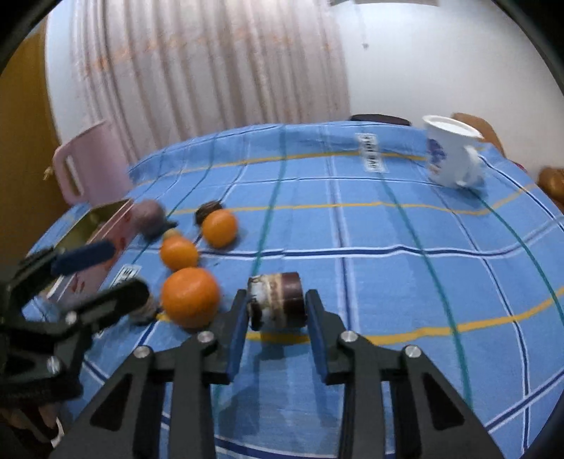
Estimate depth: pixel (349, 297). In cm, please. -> 14.6 centimeters
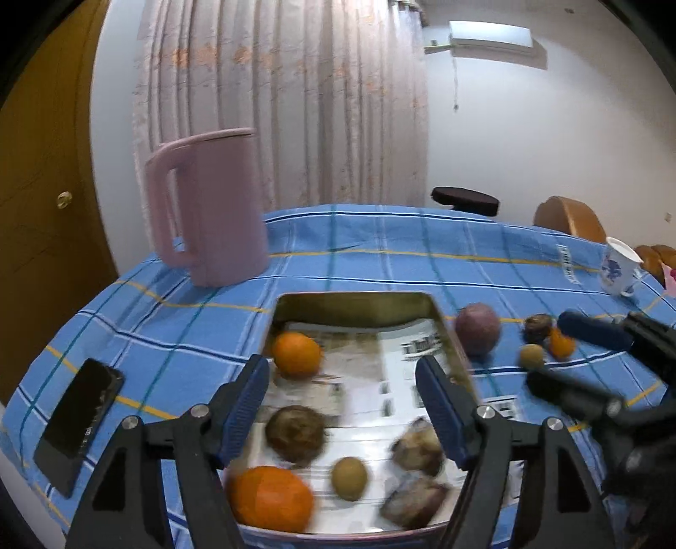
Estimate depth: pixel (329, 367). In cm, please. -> 22.2 centimeters
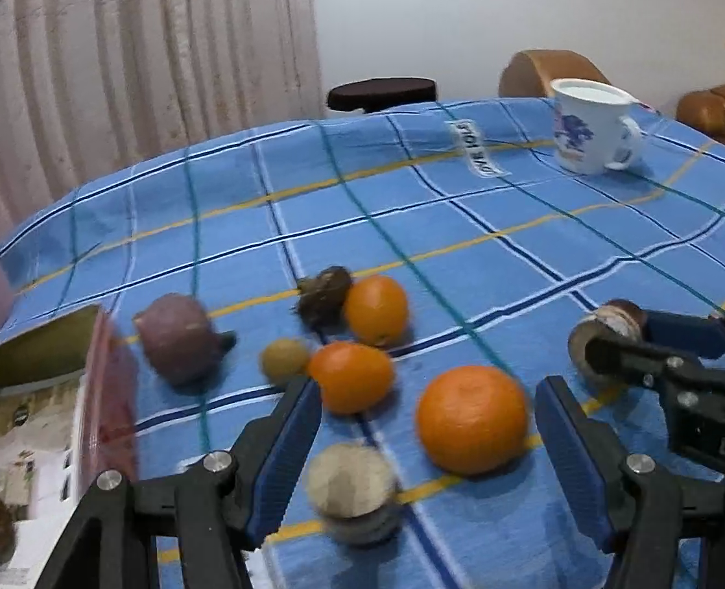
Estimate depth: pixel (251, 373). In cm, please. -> 21.9 centimeters
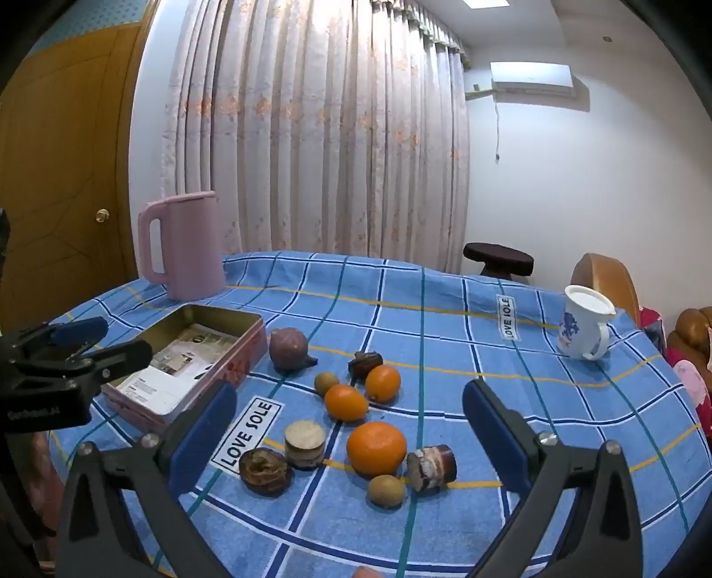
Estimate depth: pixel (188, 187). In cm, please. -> 89.0 centimeters
